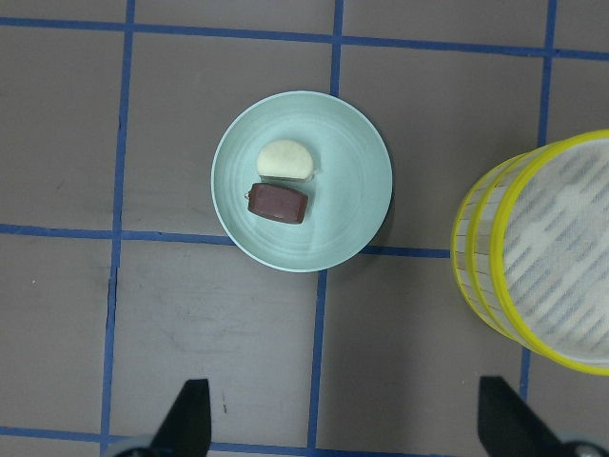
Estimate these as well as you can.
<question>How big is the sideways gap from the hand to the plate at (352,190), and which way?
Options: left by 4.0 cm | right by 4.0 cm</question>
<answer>right by 4.0 cm</answer>
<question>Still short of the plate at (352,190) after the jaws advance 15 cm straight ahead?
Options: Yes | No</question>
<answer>Yes</answer>
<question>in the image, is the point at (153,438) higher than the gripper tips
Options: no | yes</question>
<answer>no</answer>
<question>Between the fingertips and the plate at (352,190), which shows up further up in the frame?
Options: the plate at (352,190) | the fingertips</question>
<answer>the plate at (352,190)</answer>
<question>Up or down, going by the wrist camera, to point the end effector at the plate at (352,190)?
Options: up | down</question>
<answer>up</answer>
